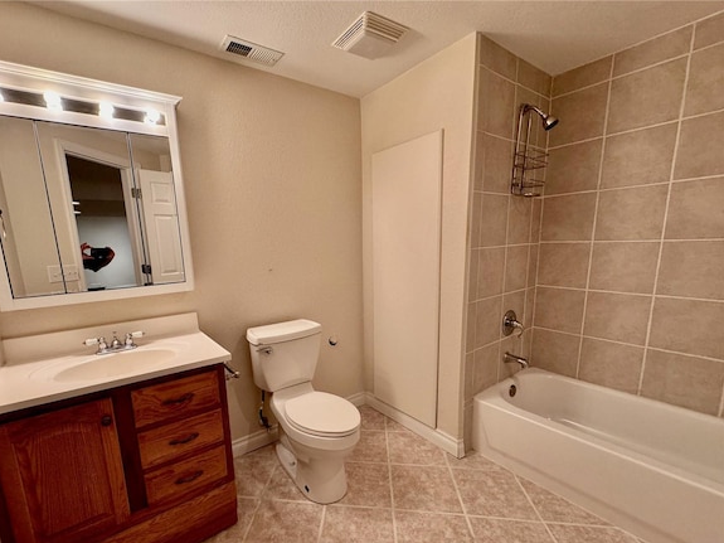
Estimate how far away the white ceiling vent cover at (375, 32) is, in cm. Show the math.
Opposite edges: (332, 44), (409, 29)
Physical span: about 36.6 cm
Apparent span = sqrt((409 - 332)^2 + (44 - 29)^2) = 78 px
Focal length: about 330 px
Depth = focal length * physical span / apparent span = 330 * 36.6 / 78 = 154.8 cm
